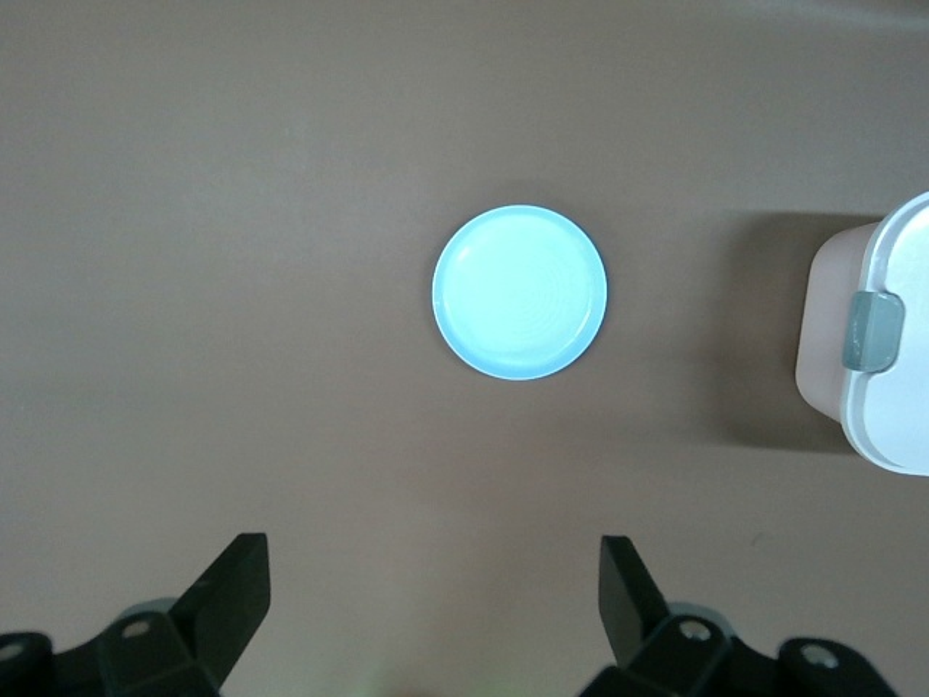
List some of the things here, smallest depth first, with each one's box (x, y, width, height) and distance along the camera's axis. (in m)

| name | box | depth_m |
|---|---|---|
| white plastic food container | [795, 193, 134, 283] | 0.457 |
| light blue round lid | [842, 193, 87, 282] | 0.462 |
| light blue round lid | [433, 205, 174, 175] | 0.609 |

